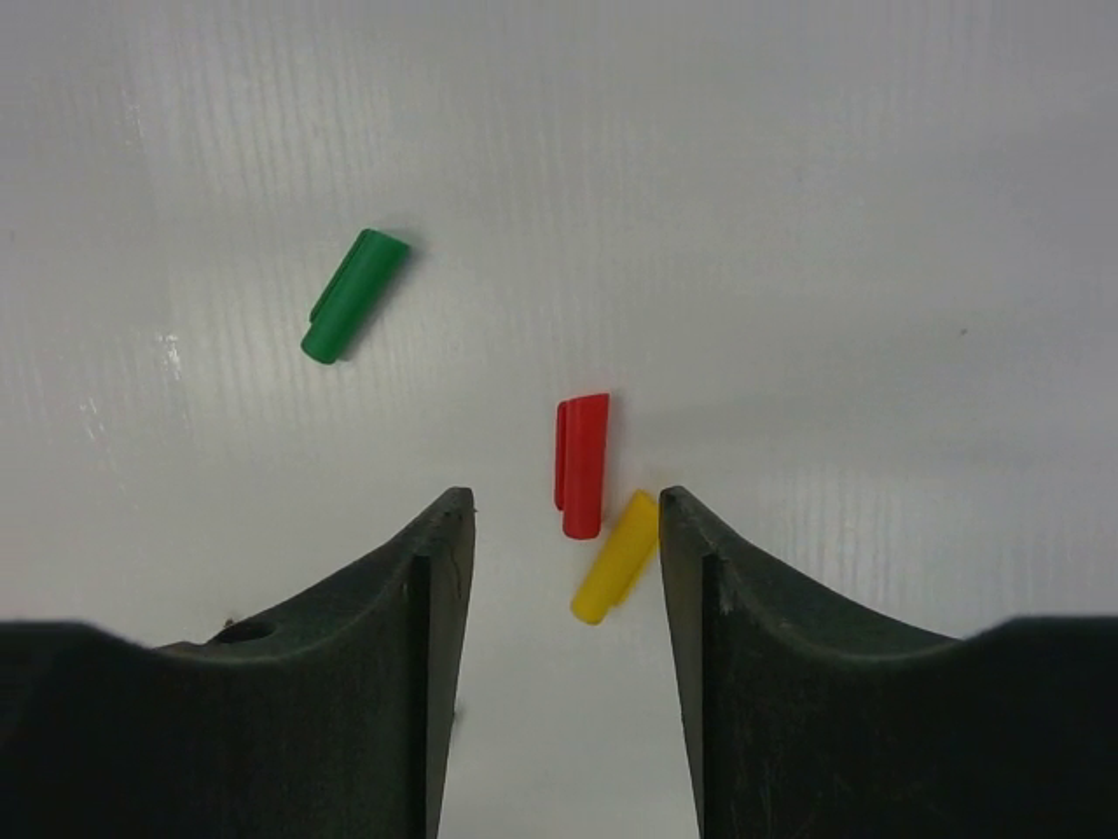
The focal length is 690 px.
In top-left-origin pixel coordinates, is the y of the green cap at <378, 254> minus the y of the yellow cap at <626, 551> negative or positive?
Negative.
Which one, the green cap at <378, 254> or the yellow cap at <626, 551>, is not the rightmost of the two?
The green cap.
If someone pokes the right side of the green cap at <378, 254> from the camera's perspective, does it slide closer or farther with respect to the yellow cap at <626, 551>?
Farther.
